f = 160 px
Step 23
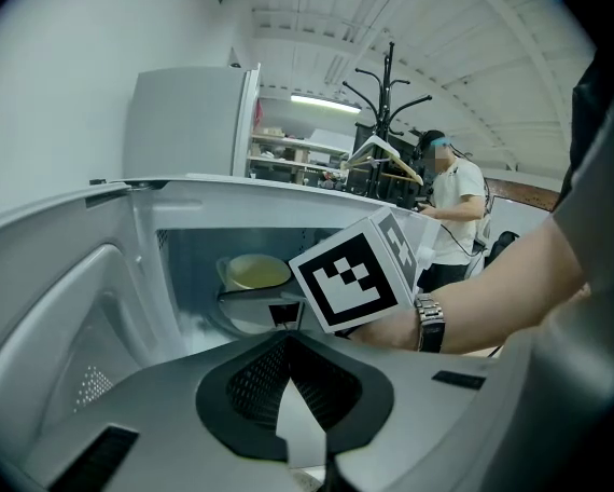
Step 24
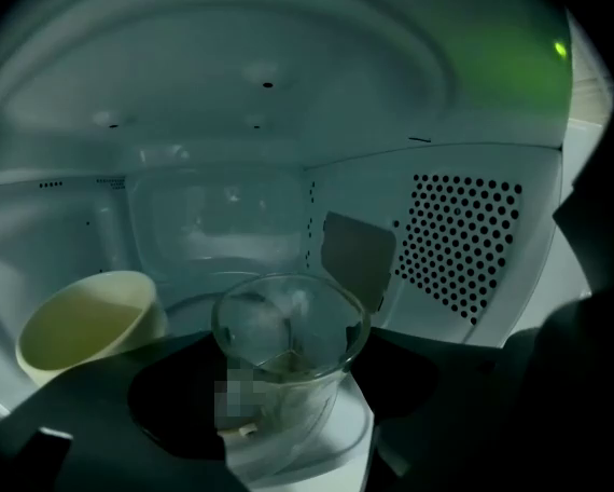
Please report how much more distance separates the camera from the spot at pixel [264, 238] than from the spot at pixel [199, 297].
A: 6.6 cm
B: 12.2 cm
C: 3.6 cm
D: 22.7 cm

A

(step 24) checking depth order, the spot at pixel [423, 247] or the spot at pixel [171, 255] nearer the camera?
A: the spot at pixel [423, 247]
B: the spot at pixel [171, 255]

A

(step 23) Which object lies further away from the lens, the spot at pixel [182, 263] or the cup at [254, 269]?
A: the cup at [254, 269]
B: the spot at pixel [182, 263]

B

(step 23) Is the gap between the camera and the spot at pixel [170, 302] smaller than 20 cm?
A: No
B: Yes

B

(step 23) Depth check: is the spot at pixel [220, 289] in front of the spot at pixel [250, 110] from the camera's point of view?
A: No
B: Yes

B

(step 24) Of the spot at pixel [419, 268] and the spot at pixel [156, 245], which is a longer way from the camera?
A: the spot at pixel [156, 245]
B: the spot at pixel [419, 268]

A

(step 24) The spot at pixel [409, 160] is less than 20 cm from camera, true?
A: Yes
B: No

A

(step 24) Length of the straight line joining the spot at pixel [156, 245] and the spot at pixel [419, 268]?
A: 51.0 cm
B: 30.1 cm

B

